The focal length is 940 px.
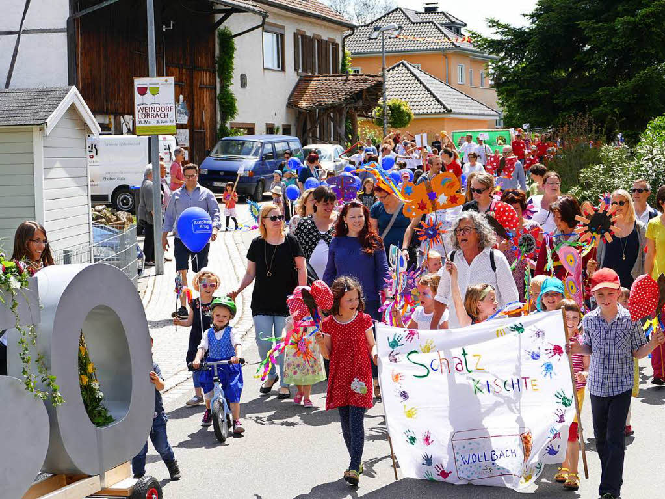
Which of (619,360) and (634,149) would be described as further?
(634,149)

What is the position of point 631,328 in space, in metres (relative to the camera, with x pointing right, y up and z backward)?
(1.91, -0.51, -5.98)

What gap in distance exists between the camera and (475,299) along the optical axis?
6648 mm

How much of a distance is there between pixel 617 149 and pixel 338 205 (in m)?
11.3

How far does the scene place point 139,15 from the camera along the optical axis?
29.0 metres

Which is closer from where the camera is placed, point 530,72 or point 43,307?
point 43,307

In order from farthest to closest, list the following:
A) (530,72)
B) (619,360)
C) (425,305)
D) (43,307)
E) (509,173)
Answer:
(530,72), (509,173), (425,305), (619,360), (43,307)

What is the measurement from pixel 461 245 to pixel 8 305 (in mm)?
3585

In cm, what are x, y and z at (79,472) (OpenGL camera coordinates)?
(-132, -116, -488)

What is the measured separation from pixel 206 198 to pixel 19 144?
5250mm

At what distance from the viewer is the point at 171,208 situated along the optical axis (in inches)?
494

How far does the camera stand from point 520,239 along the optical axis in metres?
9.23

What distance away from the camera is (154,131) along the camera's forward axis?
596 inches

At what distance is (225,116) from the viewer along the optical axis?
34064 mm

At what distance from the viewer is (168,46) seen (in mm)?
30924

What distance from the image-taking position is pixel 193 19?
106ft

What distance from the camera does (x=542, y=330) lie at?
245 inches

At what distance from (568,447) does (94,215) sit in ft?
48.1

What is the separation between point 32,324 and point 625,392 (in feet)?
11.9

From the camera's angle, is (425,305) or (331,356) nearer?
(331,356)

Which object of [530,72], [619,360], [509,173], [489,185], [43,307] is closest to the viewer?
[43,307]

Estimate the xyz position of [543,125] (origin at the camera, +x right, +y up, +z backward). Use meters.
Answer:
(7.05, 4.14, -31.19)

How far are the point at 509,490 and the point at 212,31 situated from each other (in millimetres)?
29418
